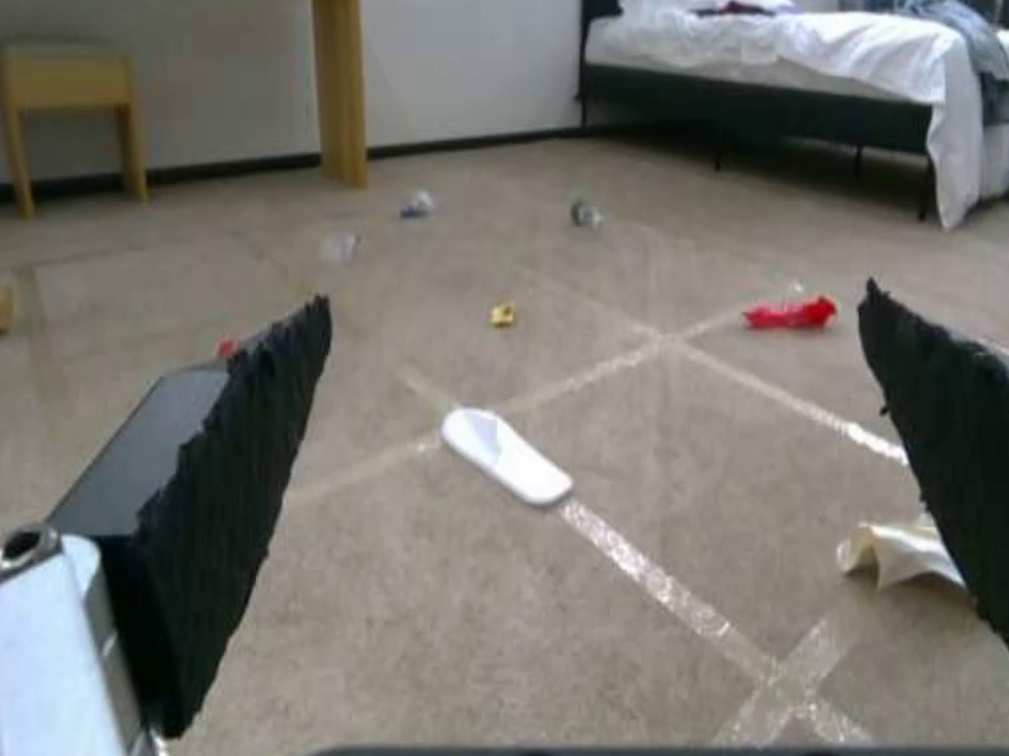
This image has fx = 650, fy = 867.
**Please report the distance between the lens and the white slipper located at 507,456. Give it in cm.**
106

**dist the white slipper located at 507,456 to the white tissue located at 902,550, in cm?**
57

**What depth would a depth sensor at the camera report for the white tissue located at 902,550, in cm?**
84

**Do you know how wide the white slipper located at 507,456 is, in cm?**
9

